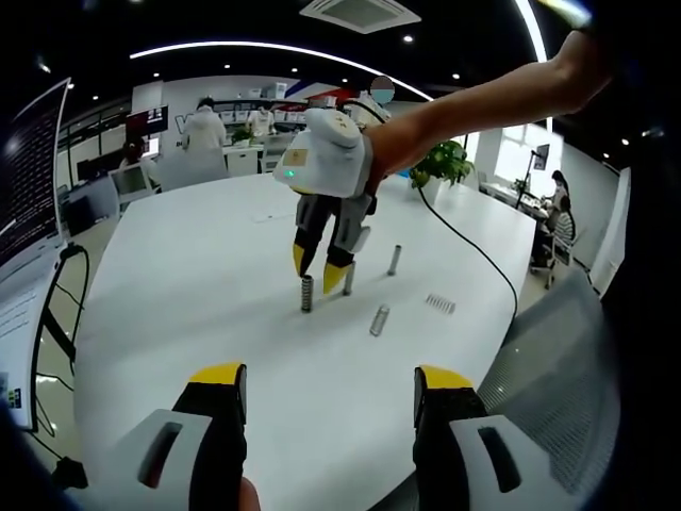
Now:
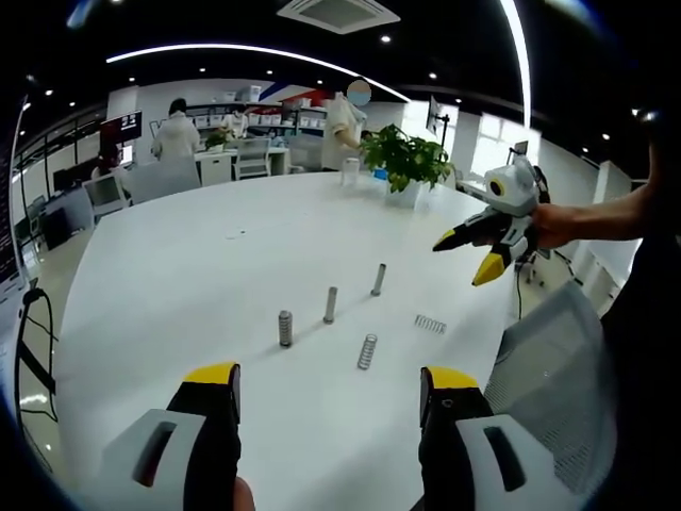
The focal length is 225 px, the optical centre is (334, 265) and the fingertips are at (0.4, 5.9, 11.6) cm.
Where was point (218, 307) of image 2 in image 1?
[240, 281]
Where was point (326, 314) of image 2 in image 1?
[344, 287]
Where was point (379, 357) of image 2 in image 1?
[391, 326]
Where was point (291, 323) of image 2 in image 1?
[312, 289]
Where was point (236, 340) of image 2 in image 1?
[255, 311]
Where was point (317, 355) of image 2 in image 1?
[334, 321]
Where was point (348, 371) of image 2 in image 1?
[361, 338]
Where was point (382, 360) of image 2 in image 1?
[394, 330]
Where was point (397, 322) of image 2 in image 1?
[410, 298]
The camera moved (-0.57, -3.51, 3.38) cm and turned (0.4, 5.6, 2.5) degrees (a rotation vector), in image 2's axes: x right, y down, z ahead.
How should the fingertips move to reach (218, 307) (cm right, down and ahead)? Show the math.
Match in image 1: (240, 281)
Lens distortion: too large to triangulate
Estimated depth ≈ 31.1 cm
Right of the camera ≈ -17.9 cm
Down from the camera ≈ 6.5 cm
From the fingertips = (right, down, depth) - fingertips = (-17.9, 6.5, 31.1) - (0.4, 5.9, 11.6) = (-18.3, 0.6, 19.5) cm
Would closing now pinch that exact spot? no
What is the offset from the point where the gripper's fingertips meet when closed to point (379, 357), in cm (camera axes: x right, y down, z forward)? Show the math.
Match in image 1: (391, 326)
Lens distortion: too large to triangulate
Estimated depth ≈ 27.3 cm
Right of the camera ≈ 5.9 cm
Down from the camera ≈ 12.0 cm
From the fingertips = (right, down, depth) - fingertips = (5.9, 12.0, 27.3) - (0.4, 5.9, 11.6) = (5.5, 6.1, 15.7) cm
Would closing now pinch that exact spot? no
